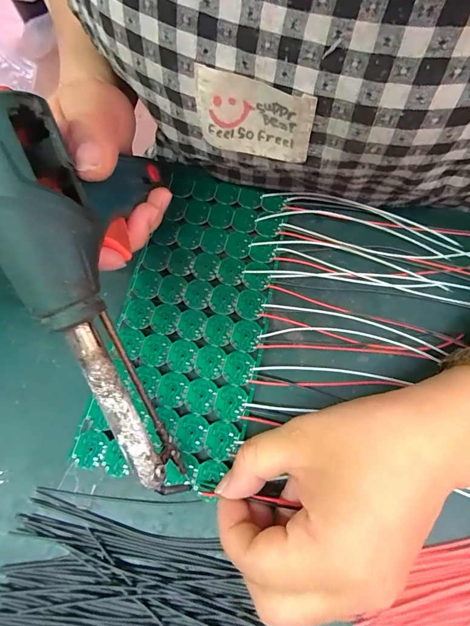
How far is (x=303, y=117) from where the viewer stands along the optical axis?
0.162 m

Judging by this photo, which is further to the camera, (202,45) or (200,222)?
(200,222)

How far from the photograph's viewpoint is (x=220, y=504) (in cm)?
17.8

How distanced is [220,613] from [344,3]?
275mm

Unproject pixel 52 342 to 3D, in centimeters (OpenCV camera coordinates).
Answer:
(-12.1, 2.0, 23.7)

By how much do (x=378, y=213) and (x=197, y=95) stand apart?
0.158 meters

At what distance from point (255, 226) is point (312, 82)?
11.7cm

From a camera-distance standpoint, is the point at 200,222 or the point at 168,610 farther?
the point at 200,222

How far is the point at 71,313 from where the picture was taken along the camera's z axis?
0.451ft

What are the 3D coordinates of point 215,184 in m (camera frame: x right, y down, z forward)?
(-0.015, -0.099, 0.276)

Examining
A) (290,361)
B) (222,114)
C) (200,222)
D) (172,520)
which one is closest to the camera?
(222,114)

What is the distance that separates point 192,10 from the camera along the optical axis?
151mm

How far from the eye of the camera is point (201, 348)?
0.226 metres

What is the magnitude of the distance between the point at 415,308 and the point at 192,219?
169 mm

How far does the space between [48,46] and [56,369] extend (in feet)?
6.226

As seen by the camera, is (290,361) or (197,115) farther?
(290,361)

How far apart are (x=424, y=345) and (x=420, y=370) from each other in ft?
0.055

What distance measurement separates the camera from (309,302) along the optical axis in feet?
0.795

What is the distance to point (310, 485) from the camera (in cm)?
14.6

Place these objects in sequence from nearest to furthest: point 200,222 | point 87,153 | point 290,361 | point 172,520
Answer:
point 87,153 → point 172,520 → point 290,361 → point 200,222

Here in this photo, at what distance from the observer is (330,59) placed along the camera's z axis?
0.143 meters

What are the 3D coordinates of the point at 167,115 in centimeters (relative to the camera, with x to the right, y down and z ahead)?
(-3.7, -10.9, 19.8)

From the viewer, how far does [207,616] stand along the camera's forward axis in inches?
7.07
